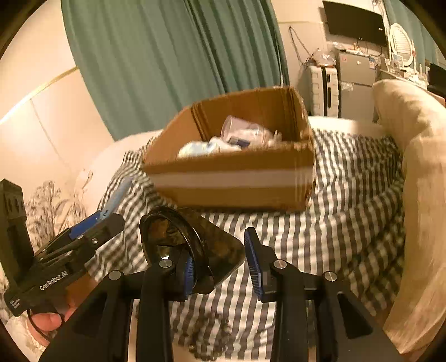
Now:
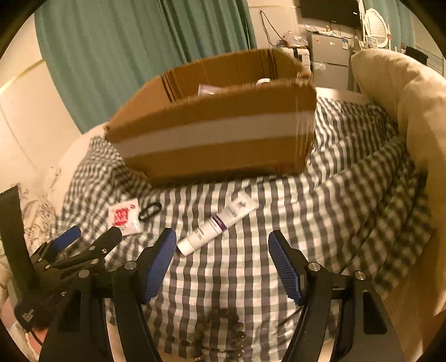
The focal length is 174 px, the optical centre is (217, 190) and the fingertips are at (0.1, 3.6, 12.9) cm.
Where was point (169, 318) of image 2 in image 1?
[177, 314]
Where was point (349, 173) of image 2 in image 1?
[344, 217]
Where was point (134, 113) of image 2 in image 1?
[165, 145]
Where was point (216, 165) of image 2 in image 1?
[230, 202]
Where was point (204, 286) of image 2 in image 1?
[208, 293]
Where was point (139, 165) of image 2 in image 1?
[167, 192]
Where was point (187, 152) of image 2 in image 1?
[207, 189]
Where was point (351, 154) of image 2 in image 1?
[353, 196]
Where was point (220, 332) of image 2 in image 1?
[213, 330]
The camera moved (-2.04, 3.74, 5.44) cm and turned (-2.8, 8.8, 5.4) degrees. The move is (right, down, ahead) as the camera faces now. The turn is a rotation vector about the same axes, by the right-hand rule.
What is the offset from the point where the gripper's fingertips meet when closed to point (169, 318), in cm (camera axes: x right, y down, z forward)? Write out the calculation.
Match in image 1: (177, 314)
Lens distortion: too large to triangulate
Depth by eye ≈ 16.3 cm
Right of the camera ≈ -5.8 cm
Down from the camera ≈ 15.6 cm
From the fingertips = (right, down, depth) − fingertips = (-5.8, 15.6, 16.3) − (0.1, 3.6, 12.9) = (-5.9, 12.0, 3.4) cm
Between the fingers? no
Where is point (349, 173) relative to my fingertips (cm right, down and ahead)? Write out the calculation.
Match in image 1: (344, 217)
Lens distortion: large, but it mostly cancels out here
Corrected for the turn = (344, 217) rotated by (2.8, -8.8, -5.4) degrees = (308, 197)
Parallax in x = 308 − 349 = -41 px
Pixels from centre = 308 − 217 = 91 px
Depth = (focal length × move right − pixels from centre × move ahead) ÷ parallax = (174 × (-2.04) − 91 × 5.44) ÷ (-41) = (-354.96 − 495.04) ÷ (-41) = -850 ÷ (-41) = 20.7 cm
Right of the camera ≈ 20.3 cm
Down from the camera ≈ -2.6 cm
From the fingertips = (right, down, depth) − fingertips = (20.3, -2.6, 20.7) − (0.1, 3.6, 12.9) = (20.2, -6.2, 7.8) cm
Between the fingers? no
